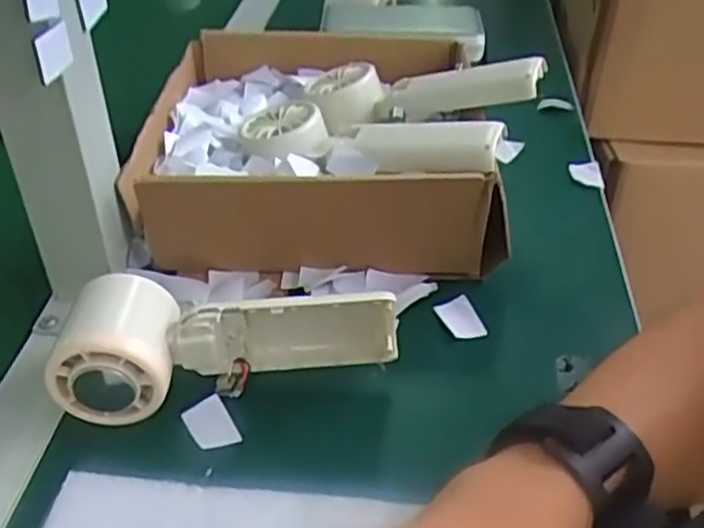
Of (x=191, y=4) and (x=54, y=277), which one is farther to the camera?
(x=191, y=4)

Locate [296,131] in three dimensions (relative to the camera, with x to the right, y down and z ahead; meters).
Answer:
(-0.034, -0.080, 0.456)

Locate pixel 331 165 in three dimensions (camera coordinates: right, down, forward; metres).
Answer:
(-0.012, -0.059, 0.449)

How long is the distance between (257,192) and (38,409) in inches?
6.17

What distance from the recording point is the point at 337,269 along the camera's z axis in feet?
1.457

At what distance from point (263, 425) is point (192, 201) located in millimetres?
132

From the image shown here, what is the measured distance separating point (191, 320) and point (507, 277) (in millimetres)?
191

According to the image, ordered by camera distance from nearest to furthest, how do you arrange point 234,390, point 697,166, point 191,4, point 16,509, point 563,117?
1. point 16,509
2. point 234,390
3. point 563,117
4. point 697,166
5. point 191,4

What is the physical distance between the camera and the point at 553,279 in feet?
1.487

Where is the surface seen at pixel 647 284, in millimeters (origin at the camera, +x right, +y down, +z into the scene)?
(298, 21, 757)

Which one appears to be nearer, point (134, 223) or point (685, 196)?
point (134, 223)

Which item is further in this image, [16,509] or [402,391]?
[402,391]

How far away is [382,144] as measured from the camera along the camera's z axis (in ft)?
1.453

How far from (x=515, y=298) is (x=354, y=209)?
108 millimetres

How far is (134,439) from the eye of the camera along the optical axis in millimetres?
355

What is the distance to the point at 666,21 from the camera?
76.5 centimetres

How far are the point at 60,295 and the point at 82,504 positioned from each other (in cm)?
15.1

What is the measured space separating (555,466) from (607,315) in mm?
189

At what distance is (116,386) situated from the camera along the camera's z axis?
350 mm

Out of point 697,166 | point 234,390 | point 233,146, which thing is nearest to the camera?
point 234,390

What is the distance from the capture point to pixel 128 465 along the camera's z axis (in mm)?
343

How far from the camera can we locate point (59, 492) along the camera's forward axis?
12.77 inches

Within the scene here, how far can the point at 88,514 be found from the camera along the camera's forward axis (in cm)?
31.7
